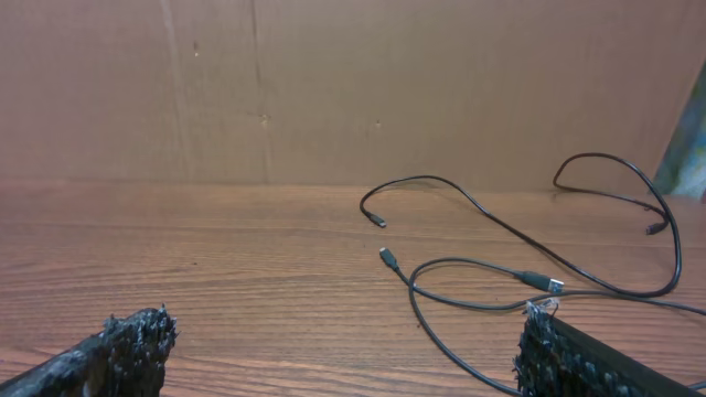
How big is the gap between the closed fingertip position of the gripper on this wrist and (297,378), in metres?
0.228

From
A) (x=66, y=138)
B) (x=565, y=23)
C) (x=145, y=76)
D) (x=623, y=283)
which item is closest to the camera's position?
(x=623, y=283)

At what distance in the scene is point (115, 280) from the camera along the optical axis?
0.397 metres

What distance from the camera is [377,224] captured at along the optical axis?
51.3 cm

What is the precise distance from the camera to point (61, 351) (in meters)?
0.312

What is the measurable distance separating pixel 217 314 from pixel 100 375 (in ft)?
1.005

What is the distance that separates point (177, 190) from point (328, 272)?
36.1cm

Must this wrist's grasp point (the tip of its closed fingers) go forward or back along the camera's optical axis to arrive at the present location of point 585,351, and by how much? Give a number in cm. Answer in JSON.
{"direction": "back", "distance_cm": 2.3}

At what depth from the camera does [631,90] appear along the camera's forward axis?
55.2 cm

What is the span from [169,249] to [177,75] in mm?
299

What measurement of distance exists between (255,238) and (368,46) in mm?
333

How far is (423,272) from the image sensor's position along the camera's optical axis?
0.413m

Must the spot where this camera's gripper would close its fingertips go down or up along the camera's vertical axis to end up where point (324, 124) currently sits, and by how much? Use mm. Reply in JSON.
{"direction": "up", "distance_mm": 156}

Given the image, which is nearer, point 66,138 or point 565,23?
point 565,23

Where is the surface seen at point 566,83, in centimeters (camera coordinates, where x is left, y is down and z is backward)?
(-33.7, -17.7, -55.3)

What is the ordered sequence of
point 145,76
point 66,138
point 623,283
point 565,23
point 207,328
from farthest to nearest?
point 66,138 > point 145,76 > point 565,23 > point 623,283 > point 207,328

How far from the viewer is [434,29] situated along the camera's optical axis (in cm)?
53.3

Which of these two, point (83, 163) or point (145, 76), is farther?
point (83, 163)

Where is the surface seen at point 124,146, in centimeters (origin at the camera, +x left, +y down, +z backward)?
(40.5, -9.1, -63.7)

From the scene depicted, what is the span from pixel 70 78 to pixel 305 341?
60.4 cm

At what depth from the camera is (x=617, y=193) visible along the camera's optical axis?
2.024ft

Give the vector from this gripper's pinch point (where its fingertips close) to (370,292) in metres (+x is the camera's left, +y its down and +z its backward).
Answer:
(-0.022, 0.068, -0.288)

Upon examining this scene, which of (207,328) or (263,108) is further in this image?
(263,108)

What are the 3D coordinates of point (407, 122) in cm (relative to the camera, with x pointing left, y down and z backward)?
(-9.5, -12.2, -59.2)

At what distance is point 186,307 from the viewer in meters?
0.361

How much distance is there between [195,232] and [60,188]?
13.11 inches

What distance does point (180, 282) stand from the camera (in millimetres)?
396
